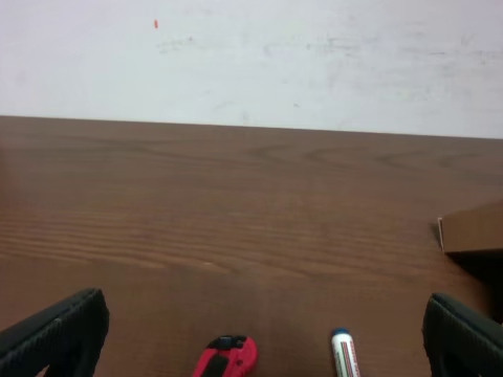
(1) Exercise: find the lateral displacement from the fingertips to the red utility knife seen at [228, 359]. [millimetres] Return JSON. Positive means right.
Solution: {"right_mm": -23}
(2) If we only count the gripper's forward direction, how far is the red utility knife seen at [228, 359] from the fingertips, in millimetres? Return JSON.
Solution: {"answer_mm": 91}
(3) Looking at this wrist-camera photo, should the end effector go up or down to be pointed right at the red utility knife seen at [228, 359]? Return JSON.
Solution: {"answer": "down"}
